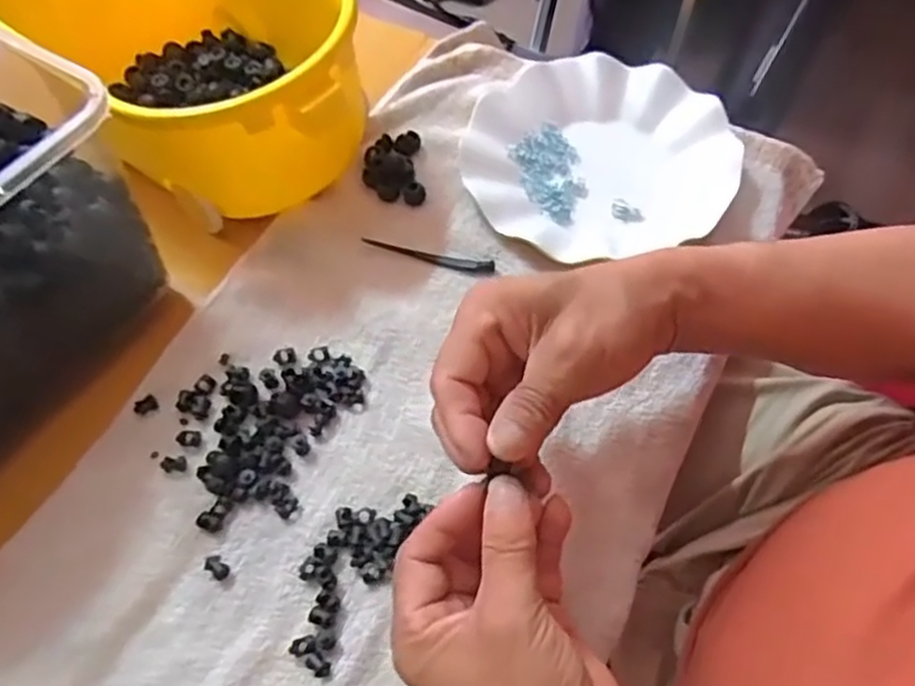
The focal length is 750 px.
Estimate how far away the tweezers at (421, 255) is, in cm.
48.1
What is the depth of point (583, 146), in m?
0.506
